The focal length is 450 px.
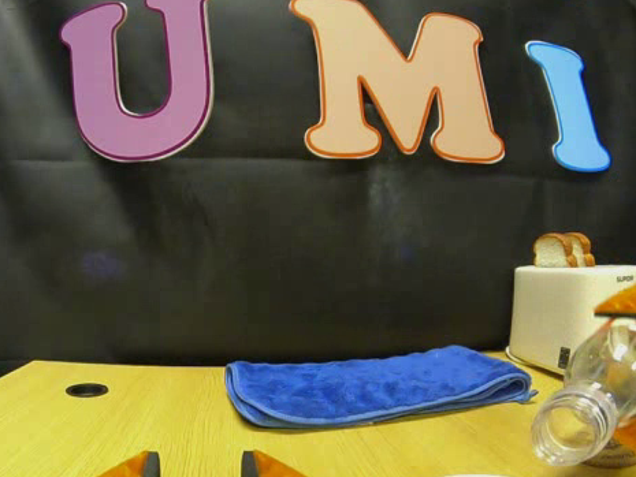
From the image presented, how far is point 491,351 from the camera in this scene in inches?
26.20

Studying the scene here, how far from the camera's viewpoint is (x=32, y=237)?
0.535 m

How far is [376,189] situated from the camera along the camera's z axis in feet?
2.038

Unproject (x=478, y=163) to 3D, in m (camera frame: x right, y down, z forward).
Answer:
(0.253, -0.131, 0.642)

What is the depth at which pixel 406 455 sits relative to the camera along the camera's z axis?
0.312 m

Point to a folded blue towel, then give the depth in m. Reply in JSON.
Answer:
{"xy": [375, 384], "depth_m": 0.435}

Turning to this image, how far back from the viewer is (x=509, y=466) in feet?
0.897

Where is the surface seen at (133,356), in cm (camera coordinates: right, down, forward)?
(-26.4, 19.7, 57.5)

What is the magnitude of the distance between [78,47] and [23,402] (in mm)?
587

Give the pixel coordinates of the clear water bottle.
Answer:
[594,395]

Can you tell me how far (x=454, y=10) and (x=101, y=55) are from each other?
0.593 meters

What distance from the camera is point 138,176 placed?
57.3 centimetres

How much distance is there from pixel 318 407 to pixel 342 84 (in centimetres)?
48.4

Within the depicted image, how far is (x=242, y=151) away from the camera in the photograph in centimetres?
59.0

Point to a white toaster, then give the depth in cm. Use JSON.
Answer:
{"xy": [566, 313], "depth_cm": 48.7}

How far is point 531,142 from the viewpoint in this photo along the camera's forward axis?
2.149ft

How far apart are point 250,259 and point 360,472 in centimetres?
38.0
